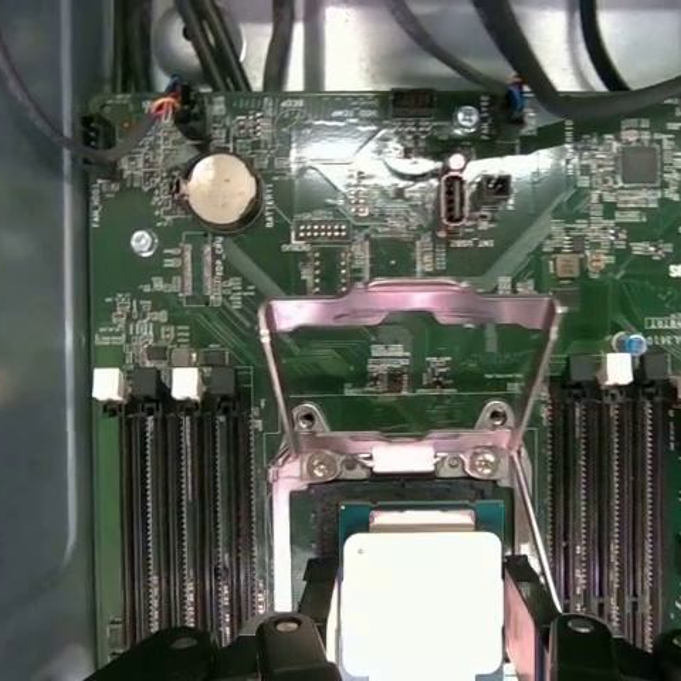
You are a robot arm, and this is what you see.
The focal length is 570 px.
Query: Set the gripper width for the chip at (639, 169): how wide is it? I need it in metres.
Result: 0.012
Query: Measure the straight-line distance from the green circuit board at (670, 223) to the chip at (639, 169). I need it in metres.
Result: 0.019
Query: Depth reading at the chip at (639, 169)? I need it in metres.
Result: 0.167
